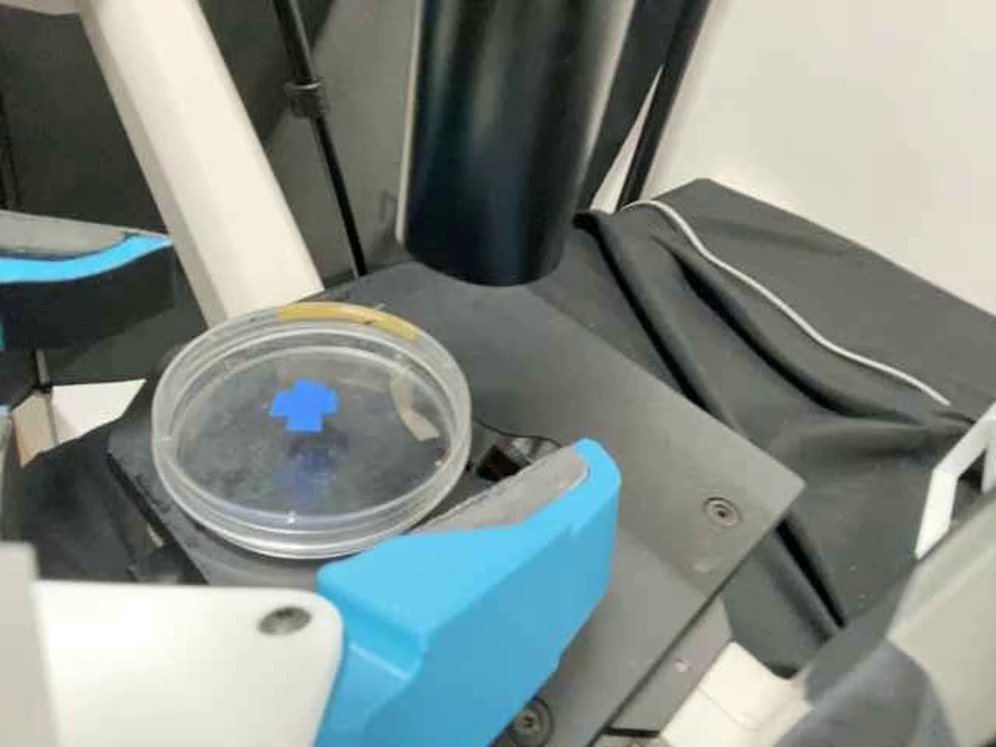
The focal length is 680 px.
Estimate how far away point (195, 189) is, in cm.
27.3
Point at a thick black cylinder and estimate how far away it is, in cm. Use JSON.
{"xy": [509, 73], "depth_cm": 14.1}
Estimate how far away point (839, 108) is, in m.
0.821
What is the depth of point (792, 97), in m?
0.850
